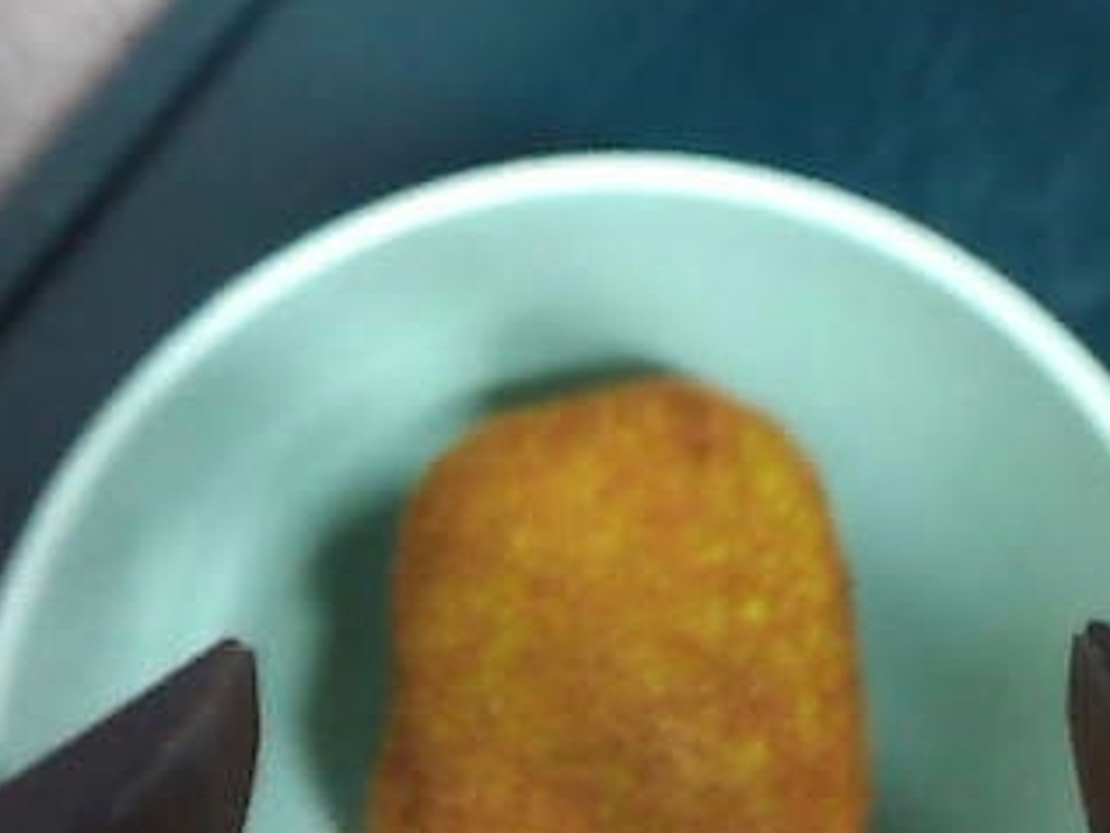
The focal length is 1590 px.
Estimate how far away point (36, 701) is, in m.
0.152
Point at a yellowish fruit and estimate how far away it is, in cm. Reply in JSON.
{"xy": [628, 705], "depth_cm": 16.1}
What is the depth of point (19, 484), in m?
0.209
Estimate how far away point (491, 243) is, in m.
0.174
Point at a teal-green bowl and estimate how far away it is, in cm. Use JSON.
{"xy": [204, 453], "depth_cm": 17.0}
